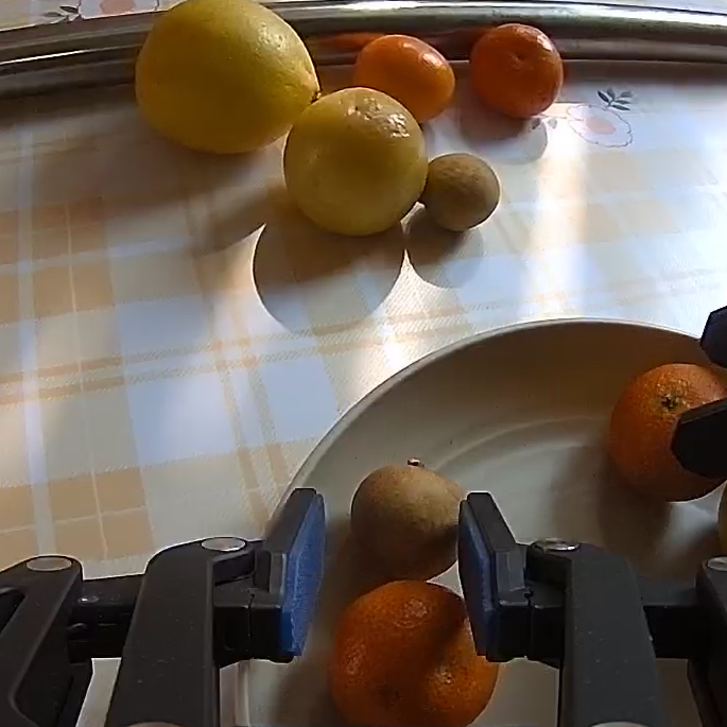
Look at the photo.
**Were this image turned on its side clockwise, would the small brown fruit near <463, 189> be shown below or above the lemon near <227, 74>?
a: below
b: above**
a

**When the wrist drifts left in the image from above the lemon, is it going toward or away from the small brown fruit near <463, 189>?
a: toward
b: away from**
b

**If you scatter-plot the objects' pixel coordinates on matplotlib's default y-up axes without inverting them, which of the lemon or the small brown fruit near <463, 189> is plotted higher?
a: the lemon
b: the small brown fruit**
b

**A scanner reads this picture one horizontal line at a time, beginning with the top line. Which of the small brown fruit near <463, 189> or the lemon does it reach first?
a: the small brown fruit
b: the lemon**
b

